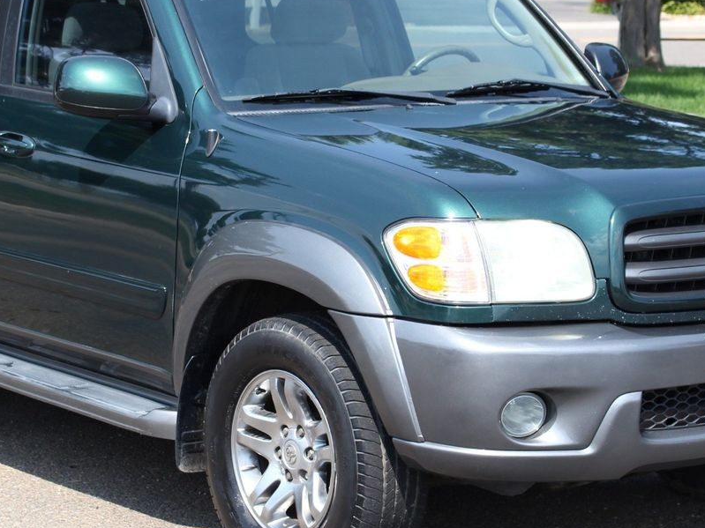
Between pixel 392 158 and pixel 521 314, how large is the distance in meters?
0.62

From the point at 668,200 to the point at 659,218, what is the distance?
0.05 metres

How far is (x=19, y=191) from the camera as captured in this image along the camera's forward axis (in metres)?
5.78

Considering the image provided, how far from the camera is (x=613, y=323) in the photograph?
4.65 metres

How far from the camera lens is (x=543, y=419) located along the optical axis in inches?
182

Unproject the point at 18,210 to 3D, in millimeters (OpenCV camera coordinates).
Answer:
(-1134, -183, 5791)

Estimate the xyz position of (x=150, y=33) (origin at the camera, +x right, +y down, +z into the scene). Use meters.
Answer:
(-0.66, -0.75, 5.58)

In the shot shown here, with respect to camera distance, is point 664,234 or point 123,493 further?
point 123,493

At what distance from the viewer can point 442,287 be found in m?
4.58

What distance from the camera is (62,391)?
5612 millimetres

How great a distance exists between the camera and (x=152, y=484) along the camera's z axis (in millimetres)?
6102

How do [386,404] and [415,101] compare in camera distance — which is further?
[415,101]

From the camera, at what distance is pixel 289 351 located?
485cm

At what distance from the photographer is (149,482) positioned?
6125mm

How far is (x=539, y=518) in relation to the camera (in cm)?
579

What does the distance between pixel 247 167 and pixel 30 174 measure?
1014mm

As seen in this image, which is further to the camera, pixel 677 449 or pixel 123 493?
pixel 123 493

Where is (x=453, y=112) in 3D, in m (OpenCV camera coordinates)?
(0.32, -0.49, 5.50)

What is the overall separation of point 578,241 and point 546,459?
592 millimetres

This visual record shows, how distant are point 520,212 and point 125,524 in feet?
6.09

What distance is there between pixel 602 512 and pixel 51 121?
2.28 m
